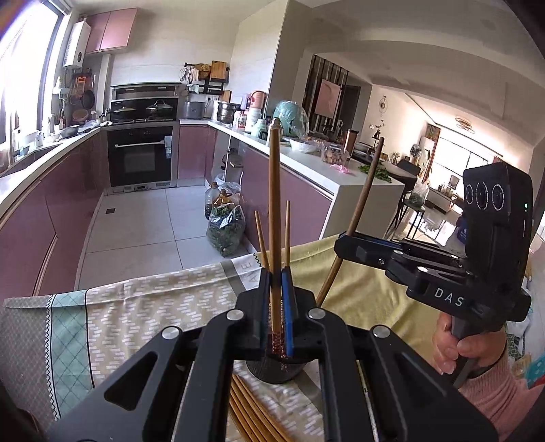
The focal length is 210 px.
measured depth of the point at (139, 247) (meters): 1.34
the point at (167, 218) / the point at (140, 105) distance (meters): 1.39
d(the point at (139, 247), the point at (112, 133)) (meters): 1.27
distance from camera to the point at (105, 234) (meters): 1.34
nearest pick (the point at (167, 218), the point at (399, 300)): point at (399, 300)
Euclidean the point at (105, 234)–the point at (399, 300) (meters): 1.95
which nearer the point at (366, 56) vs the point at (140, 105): point at (140, 105)
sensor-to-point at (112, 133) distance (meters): 1.53
